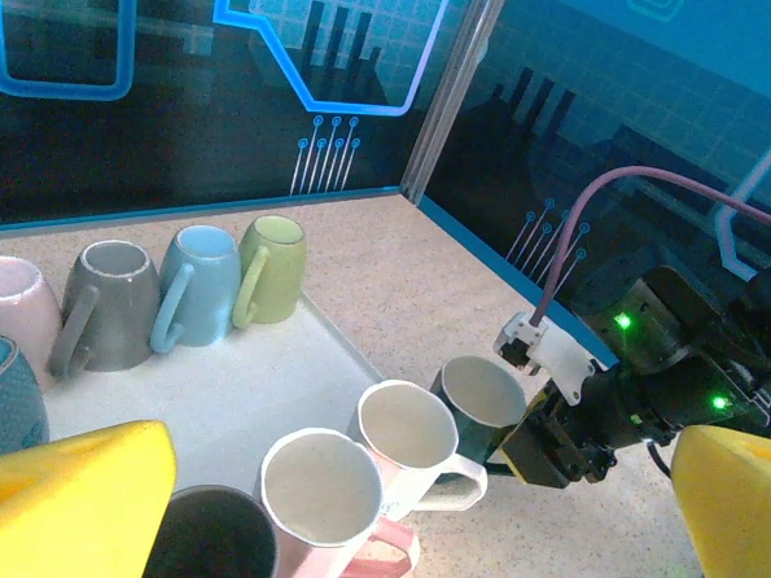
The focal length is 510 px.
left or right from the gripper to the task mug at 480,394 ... right
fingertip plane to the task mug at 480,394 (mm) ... 301
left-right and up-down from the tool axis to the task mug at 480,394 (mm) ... right: 55; down: 249
